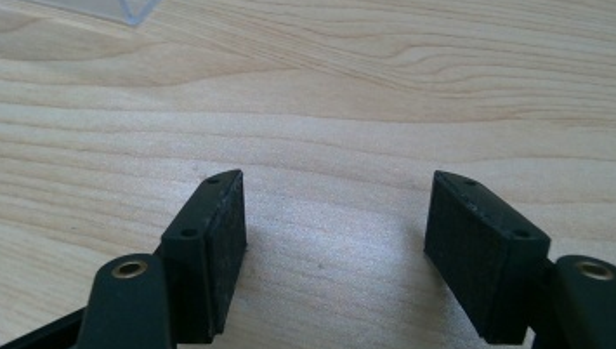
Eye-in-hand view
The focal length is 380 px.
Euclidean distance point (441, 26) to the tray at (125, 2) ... 129 millimetres
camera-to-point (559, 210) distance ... 118 millimetres
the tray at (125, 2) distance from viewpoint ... 151 millimetres
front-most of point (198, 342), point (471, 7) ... point (198, 342)
